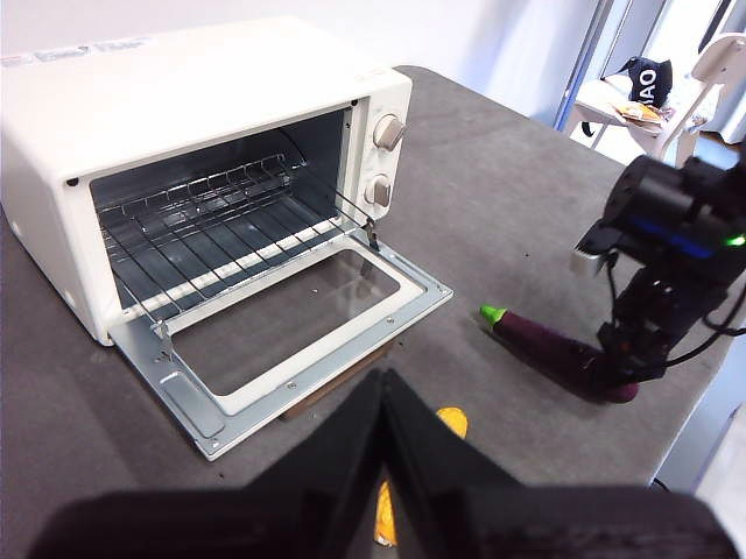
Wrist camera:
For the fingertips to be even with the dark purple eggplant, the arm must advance 37.6 cm.
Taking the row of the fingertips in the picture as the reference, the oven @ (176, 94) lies above it.
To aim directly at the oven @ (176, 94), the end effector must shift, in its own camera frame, up.
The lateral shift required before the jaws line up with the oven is 17.6 cm to the left.
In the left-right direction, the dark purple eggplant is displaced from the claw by 16.8 cm to the right.
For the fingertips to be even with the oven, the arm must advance 37.7 cm.
